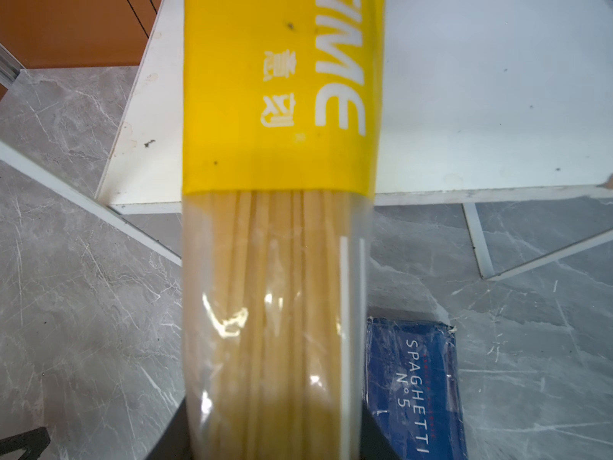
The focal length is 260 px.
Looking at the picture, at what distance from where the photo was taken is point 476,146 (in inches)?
5.23

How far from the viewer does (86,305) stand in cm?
27.4

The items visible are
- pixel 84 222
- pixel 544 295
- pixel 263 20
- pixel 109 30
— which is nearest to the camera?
pixel 263 20

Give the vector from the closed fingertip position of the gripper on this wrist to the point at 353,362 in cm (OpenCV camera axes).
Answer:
(2.3, -1.8, -3.1)

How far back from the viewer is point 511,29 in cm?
16.0

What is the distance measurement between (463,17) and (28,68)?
2.509ft

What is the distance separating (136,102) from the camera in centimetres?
15.7

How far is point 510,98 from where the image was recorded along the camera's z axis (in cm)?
14.2

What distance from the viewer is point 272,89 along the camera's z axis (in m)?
0.07

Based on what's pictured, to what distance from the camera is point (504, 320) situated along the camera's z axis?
0.26 metres

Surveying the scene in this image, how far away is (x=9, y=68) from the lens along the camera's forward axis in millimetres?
449

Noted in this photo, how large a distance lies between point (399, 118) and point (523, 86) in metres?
0.07

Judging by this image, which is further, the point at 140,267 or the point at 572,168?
the point at 140,267

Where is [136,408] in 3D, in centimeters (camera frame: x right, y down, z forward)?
(-16.5, 16.2, 23.8)

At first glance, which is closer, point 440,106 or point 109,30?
point 440,106

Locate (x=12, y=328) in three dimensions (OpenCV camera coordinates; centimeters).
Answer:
(-34.4, 10.9, 26.8)

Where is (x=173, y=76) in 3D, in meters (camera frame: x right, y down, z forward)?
(-0.090, -0.097, 0.163)

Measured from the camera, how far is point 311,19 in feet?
0.23

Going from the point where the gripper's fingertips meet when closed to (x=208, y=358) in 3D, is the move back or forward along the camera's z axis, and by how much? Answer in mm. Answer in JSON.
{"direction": "back", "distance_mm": 38}

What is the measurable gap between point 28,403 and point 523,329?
1.595 ft

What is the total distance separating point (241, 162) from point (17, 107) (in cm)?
63.3

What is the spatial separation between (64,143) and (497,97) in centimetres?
53.2

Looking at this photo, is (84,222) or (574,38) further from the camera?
(84,222)

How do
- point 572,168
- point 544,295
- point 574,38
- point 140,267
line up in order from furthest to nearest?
point 140,267 > point 544,295 > point 574,38 > point 572,168

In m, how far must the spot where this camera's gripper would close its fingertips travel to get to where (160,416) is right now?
0.22

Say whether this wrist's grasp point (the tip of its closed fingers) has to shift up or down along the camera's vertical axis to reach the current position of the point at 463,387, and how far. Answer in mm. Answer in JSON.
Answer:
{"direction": "down", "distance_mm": 77}

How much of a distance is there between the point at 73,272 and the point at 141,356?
14.2 centimetres
